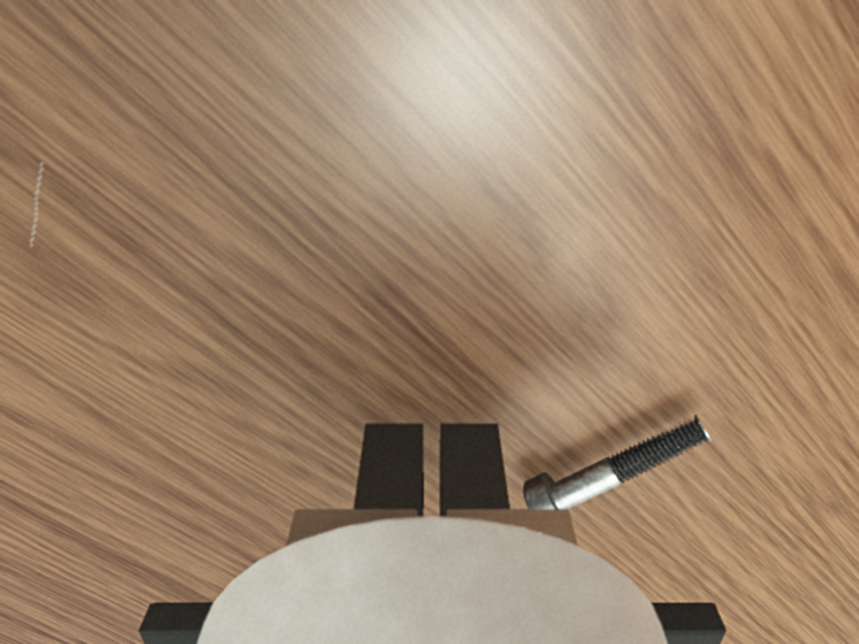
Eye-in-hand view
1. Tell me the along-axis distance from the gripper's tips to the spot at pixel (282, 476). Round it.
approx. 0.01 m
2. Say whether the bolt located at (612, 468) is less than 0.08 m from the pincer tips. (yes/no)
yes
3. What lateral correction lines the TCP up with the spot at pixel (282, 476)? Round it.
0.04 m left
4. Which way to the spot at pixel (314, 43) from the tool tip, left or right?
left
